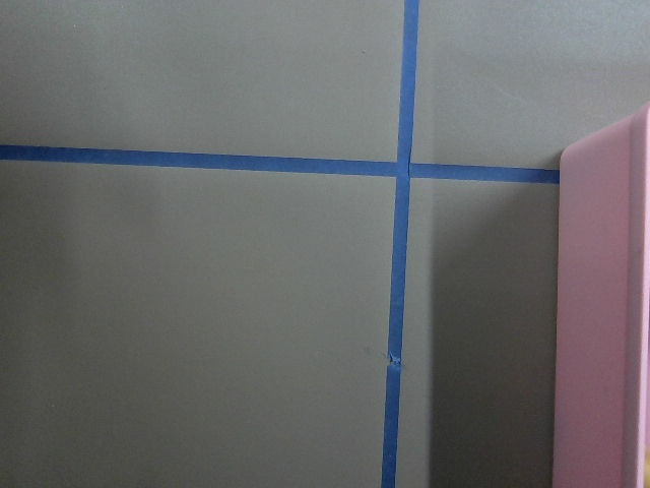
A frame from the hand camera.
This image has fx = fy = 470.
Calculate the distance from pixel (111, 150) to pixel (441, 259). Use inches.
It's about 9.5 inches.
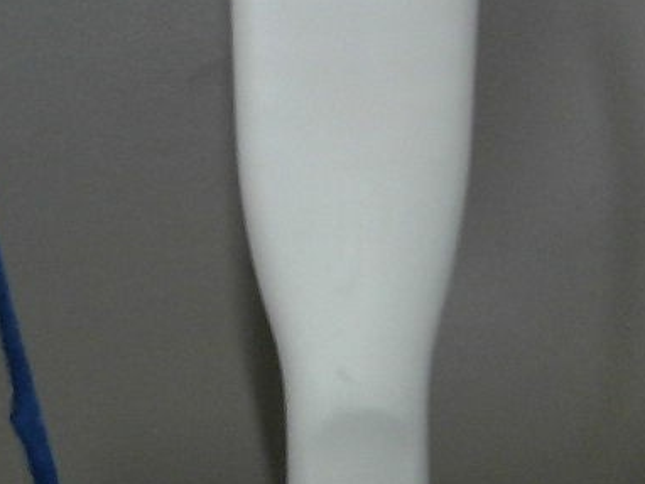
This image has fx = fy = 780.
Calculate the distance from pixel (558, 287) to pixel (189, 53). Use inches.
It's about 5.0 inches.
